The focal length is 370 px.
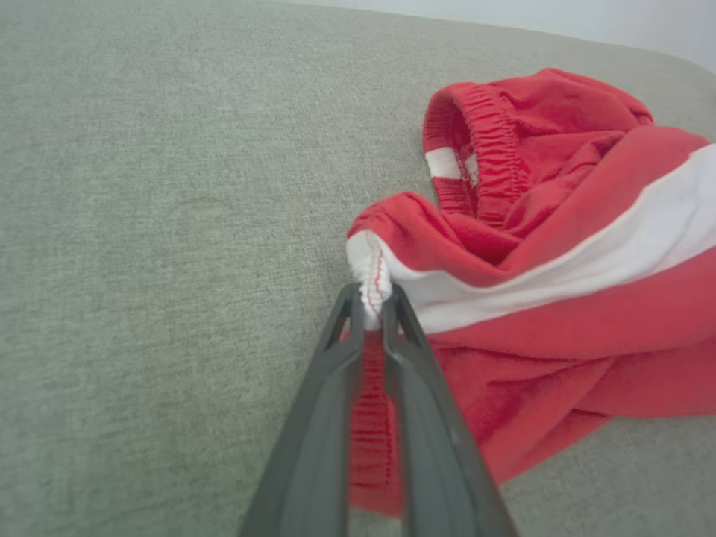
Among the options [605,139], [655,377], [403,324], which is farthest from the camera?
[605,139]

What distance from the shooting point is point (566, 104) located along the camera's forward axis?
156mm

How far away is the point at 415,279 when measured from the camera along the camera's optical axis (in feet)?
0.324

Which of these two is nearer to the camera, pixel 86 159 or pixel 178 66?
pixel 86 159

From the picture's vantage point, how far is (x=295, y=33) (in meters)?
0.248

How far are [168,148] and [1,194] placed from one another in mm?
60

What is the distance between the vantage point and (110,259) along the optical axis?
11.9 centimetres

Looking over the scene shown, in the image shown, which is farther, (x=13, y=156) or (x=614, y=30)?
(x=614, y=30)

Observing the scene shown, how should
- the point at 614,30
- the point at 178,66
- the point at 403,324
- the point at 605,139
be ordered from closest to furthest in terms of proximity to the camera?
the point at 403,324 → the point at 605,139 → the point at 178,66 → the point at 614,30

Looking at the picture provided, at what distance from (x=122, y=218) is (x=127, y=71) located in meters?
0.102

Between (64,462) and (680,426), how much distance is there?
0.703 ft

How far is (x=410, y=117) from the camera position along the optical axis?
203 millimetres

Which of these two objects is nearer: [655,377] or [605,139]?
[655,377]

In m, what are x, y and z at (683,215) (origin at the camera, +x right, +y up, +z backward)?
(0.112, 0.019, -0.121)

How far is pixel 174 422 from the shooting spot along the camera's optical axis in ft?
0.322

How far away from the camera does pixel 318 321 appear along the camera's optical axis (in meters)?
0.123

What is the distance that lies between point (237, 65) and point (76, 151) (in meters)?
0.101

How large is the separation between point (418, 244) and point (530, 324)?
43 millimetres

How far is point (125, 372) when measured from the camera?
4.02 inches

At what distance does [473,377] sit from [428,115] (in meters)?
0.124

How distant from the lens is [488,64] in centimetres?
28.0

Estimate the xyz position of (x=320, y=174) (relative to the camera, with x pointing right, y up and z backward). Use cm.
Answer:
(-1.6, 4.2, -16.1)

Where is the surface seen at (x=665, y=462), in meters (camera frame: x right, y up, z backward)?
(0.118, -0.074, -0.128)
